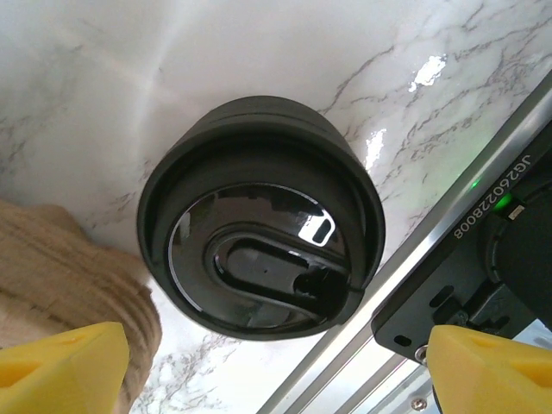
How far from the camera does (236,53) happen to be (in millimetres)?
139

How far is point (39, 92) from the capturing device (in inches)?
5.76

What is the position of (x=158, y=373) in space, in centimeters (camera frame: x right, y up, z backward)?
(-7.6, -10.5, -21.8)

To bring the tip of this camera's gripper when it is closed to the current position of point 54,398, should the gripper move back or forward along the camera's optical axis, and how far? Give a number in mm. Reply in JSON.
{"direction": "back", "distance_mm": 28}

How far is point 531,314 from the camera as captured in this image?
0.604 feet

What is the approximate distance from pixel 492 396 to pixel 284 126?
8.4cm

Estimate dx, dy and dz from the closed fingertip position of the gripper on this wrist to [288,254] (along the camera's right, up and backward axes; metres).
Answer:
(0.004, 0.021, -0.015)

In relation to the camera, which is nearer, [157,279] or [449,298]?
[157,279]

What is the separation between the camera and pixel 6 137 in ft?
0.507

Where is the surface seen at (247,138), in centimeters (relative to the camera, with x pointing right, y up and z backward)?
(-0.9, 2.2, -10.7)

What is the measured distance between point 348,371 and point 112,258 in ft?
0.528

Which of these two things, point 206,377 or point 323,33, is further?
point 206,377

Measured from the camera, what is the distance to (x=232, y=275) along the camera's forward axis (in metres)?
0.113

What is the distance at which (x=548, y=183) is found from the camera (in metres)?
0.147

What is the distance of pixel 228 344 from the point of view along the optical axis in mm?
206

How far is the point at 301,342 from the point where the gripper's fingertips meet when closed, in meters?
0.121

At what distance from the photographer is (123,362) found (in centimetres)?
9.3

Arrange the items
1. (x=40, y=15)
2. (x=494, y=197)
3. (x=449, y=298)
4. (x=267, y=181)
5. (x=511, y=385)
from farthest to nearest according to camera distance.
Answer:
(x=449, y=298), (x=494, y=197), (x=40, y=15), (x=267, y=181), (x=511, y=385)

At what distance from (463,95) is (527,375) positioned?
4.51 inches

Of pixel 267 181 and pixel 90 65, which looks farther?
pixel 90 65

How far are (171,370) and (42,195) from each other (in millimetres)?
130

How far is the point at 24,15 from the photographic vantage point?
0.134m

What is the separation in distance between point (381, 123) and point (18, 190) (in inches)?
6.92

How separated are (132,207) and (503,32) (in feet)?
0.587

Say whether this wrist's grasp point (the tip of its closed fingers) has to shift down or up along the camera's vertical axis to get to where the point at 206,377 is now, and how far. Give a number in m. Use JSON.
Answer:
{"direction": "down", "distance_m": 0.073}

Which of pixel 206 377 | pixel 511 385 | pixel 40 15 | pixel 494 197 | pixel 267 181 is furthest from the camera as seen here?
pixel 206 377

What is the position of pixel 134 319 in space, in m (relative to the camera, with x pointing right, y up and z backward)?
(-0.053, -0.041, -0.127)
